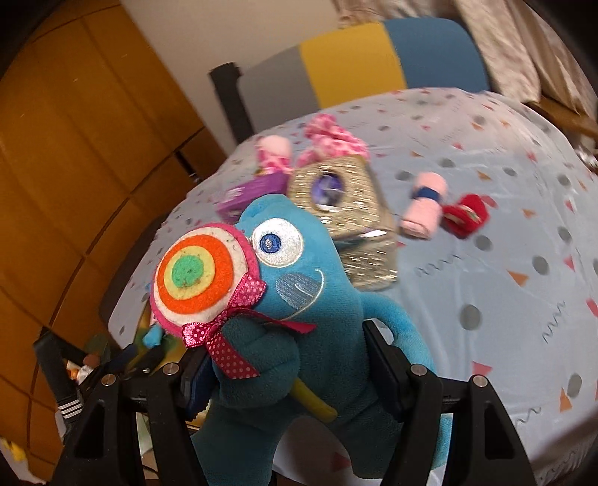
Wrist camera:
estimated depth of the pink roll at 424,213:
26.4 cm
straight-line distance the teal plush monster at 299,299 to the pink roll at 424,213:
25.2 cm
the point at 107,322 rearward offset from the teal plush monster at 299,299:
47.7 cm
